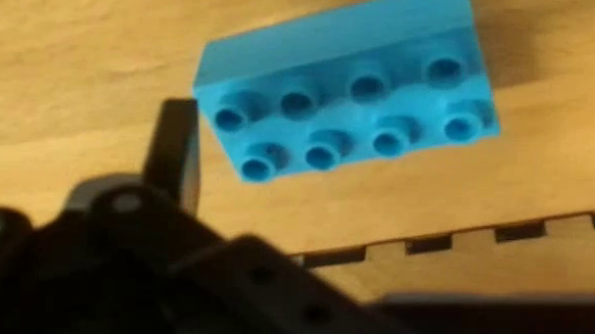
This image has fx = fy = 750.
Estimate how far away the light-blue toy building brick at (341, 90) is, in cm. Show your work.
True size ≈ 3.7 cm
Edges: (324, 11), (358, 163)
Size in pixels = sqrt((358 - 324)^2 + (163 - 11)^2) = 156 px
Depth = focal length * true size / size in pixels = 750 * 3.7 / 156 = 17.8 cm
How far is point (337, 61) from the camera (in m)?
0.163
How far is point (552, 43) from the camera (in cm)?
18.8
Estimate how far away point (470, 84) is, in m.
0.161
